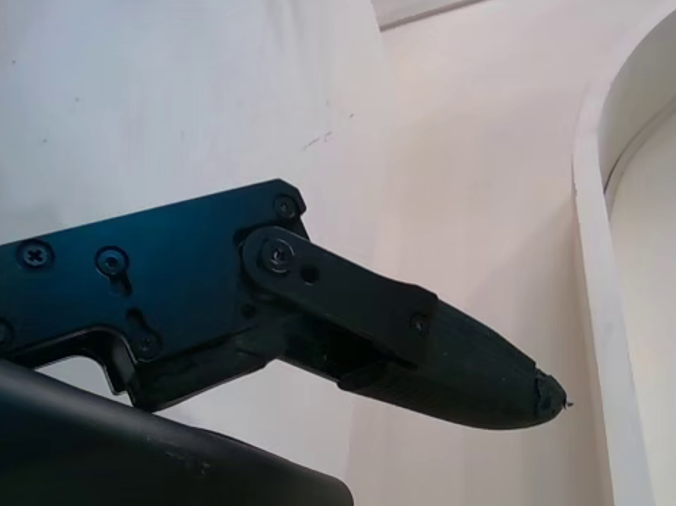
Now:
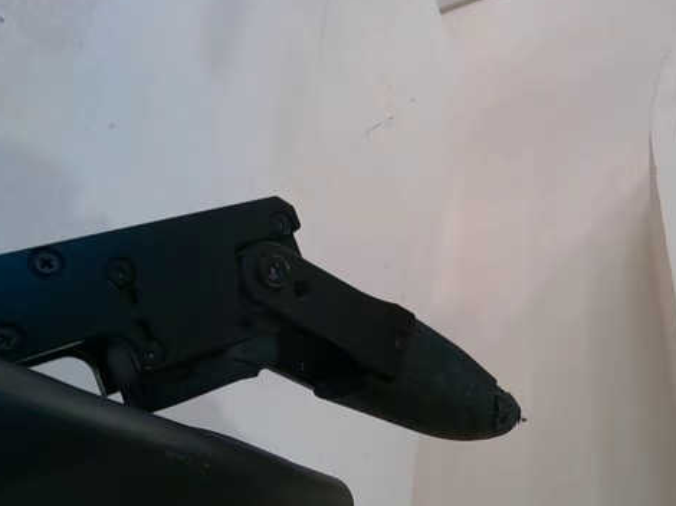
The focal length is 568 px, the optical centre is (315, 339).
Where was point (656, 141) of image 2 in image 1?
[577, 167]
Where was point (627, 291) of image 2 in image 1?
[550, 305]
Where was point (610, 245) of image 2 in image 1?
[535, 261]
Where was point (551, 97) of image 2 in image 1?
[485, 118]
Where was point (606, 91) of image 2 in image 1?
[535, 116]
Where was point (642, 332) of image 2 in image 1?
[562, 345]
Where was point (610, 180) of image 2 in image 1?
[537, 200]
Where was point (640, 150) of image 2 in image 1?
[564, 174]
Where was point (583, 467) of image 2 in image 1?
[506, 472]
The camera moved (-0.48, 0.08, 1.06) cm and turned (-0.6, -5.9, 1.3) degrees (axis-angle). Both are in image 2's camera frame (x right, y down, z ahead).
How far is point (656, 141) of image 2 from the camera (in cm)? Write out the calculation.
In image 1: (577, 167)
Lens distortion: small
Corrected for the turn = (577, 167) rotated by (0.6, 5.9, -1.3) degrees = (648, 144)
Shift in x = 648 - 656 = -8 px, too small to triangulate
Depth by eye ≈ 62.9 cm
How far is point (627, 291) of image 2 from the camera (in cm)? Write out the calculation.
In image 1: (550, 305)
Lens distortion: small
Corrected for the turn = (550, 305) rotated by (0.6, 5.9, -1.3) degrees = (621, 291)
Shift in x = 621 - 627 = -6 px, too small to triangulate
Depth by eye ≈ 70.5 cm
